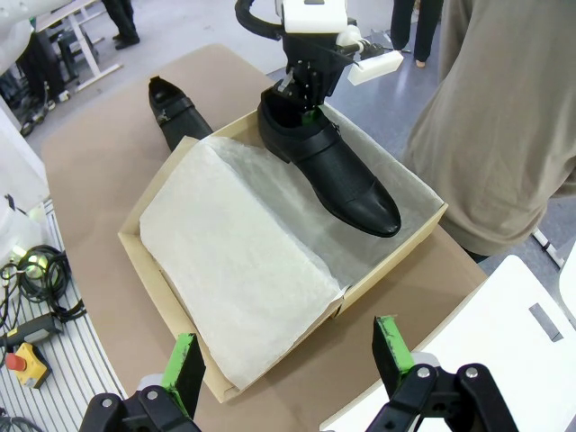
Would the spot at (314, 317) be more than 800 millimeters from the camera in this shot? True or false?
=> False
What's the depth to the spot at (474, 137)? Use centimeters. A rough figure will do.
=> Looks like 46 centimeters.
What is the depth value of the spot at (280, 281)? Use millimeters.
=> It's 400 millimeters away.
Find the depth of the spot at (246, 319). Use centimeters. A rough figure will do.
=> 42 centimeters.
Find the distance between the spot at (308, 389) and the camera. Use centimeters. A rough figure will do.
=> It's 42 centimeters away.
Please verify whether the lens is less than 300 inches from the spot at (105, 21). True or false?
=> True
